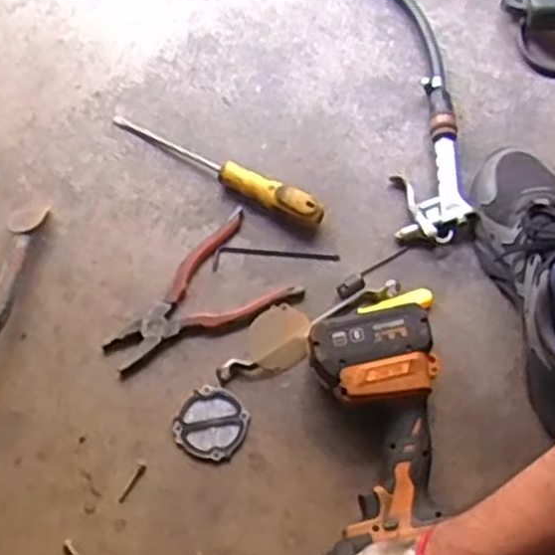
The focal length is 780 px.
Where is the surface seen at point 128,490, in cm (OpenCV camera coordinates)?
(-13.6, 19.6, 71.5)

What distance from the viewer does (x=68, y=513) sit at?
0.716 meters

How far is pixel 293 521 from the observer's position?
69.7 cm

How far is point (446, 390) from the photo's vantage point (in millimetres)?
727

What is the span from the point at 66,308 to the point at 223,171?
210mm

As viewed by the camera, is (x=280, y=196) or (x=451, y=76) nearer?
(x=280, y=196)

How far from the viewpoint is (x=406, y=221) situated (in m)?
0.791

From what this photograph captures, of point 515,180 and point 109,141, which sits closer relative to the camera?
point 515,180

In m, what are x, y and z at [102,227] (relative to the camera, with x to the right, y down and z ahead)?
(-0.179, -0.051, 0.822)

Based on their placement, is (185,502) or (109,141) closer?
(185,502)

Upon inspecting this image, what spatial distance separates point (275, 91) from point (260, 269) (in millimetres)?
217

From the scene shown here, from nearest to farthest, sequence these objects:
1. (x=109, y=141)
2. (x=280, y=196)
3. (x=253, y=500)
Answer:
(x=253, y=500)
(x=280, y=196)
(x=109, y=141)

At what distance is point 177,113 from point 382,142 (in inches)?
8.85

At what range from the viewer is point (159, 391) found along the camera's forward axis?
0.750m

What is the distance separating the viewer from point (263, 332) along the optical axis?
0.736 meters

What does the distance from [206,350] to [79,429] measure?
0.457 ft

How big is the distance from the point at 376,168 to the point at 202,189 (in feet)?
0.608

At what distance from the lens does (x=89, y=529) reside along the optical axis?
0.708 meters

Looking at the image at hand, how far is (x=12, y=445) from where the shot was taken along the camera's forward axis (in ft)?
2.449

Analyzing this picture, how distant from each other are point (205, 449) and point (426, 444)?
0.205 m

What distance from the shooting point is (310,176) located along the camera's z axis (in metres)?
0.825

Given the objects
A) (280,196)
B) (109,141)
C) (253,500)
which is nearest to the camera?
(253,500)

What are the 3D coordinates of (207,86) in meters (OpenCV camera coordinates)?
(-0.076, -0.211, 0.881)
